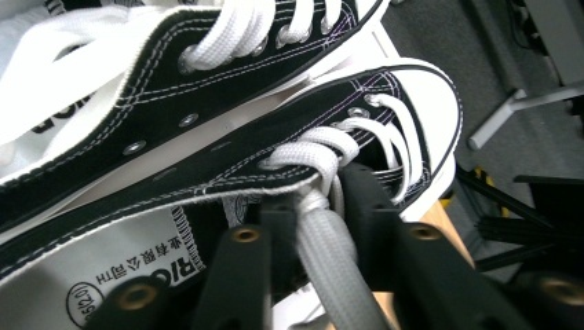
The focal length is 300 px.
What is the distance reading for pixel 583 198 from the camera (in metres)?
1.060

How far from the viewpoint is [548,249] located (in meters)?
1.127

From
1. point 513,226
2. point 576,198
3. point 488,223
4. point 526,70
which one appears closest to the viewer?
point 576,198

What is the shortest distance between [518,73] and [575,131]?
566 millimetres

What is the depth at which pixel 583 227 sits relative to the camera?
42.35 inches

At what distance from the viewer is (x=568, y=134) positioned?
68.97 inches

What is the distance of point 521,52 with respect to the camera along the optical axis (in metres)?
1.651

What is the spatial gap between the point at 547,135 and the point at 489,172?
0.546 meters

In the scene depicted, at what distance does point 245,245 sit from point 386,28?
1.457 meters

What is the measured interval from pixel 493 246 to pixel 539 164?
0.612 meters

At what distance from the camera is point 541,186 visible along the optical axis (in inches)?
45.64

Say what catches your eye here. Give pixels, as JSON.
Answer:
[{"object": "grey lace", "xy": [331, 248]}]

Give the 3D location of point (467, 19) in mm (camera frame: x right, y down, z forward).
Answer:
(899, -741, 1516)

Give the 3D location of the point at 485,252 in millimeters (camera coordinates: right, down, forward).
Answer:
(901, 408, 1380)

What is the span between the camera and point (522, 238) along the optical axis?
47.78 inches

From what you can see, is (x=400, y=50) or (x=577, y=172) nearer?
(x=400, y=50)

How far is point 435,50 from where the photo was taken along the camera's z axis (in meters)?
1.416

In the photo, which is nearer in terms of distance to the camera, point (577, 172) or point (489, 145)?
point (489, 145)
